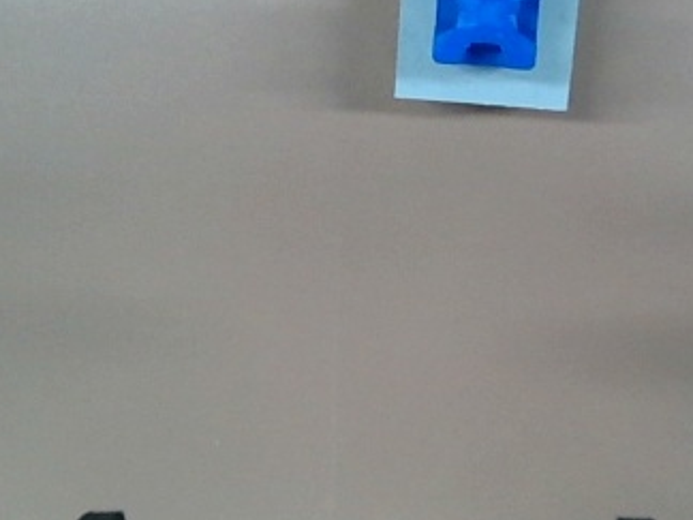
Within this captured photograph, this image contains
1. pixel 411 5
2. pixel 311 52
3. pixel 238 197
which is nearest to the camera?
pixel 411 5

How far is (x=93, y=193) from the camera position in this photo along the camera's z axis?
0.554 metres

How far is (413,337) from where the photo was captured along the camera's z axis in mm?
550

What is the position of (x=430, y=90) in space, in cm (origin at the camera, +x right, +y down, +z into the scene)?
(4.5, -8.9, 42.9)

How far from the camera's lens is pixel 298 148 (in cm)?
52.5

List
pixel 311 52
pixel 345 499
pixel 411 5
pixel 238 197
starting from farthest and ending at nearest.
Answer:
pixel 345 499
pixel 238 197
pixel 311 52
pixel 411 5

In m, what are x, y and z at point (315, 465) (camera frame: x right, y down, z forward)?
(-0.020, 0.143, 0.588)

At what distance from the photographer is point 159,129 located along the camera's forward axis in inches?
21.06

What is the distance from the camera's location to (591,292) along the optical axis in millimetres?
524

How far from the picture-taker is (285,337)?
1.848 ft

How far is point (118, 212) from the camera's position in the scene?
555mm

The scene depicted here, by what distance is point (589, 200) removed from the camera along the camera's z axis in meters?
0.508

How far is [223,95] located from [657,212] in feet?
0.928

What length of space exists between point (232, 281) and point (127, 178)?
94mm

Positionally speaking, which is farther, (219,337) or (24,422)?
(24,422)

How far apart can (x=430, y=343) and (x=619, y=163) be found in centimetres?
17.0

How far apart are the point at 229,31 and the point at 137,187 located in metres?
0.118

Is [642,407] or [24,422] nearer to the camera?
[642,407]

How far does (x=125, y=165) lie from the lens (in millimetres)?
545

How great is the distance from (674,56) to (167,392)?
1.314 feet

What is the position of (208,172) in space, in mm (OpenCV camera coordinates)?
(-87, -57, 538)

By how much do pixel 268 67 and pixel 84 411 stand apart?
27.6cm
